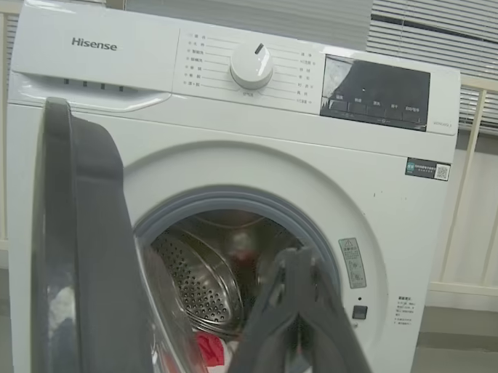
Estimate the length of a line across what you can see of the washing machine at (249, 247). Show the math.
Physical size ≈ 58.4 cm
Opposite edges: (8, 233), (434, 258)
Size in the image = √((434 − 8)² + (258 − 233)²) = 427 px
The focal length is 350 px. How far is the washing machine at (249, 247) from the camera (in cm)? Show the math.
Depth = focal length × physical size ÷ size in the image = 350 × 58.4 ÷ 427 = 47.9 cm
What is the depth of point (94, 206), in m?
0.158
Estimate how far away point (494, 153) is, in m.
1.611
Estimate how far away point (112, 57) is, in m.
0.436
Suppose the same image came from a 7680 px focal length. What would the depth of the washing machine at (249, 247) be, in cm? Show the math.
Depth = focal length × physical size ÷ size in the image = 7680 × 58.4 ÷ 427 = 1050.4 cm
